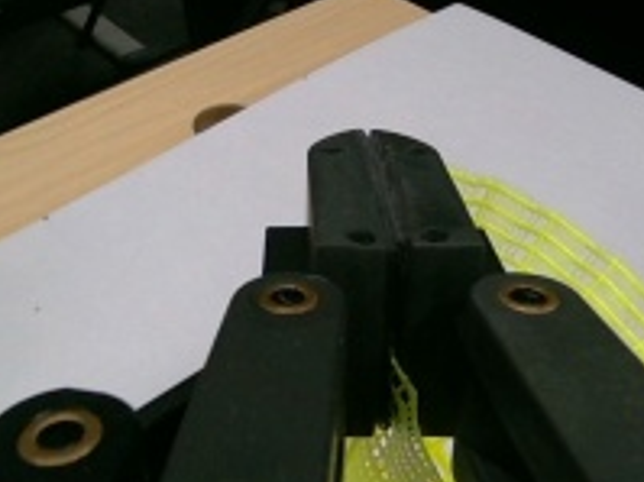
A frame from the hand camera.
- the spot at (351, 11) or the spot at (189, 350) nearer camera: The spot at (189, 350).
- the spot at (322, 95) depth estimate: 18.4 inches.
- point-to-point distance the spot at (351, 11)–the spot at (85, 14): 49.5 inches.
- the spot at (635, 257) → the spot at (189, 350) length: 10.0 inches.
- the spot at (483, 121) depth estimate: 18.6 inches.
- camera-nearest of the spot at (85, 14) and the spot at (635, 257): The spot at (635, 257).
